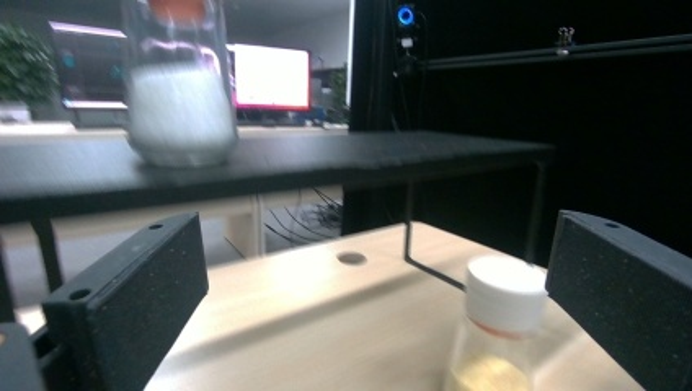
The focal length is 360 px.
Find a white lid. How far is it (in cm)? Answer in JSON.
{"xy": [505, 281], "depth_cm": 22.9}
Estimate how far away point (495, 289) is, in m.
0.22
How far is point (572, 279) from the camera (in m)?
0.09
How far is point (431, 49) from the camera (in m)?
1.56
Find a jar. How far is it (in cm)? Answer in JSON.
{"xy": [492, 367], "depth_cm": 25.0}
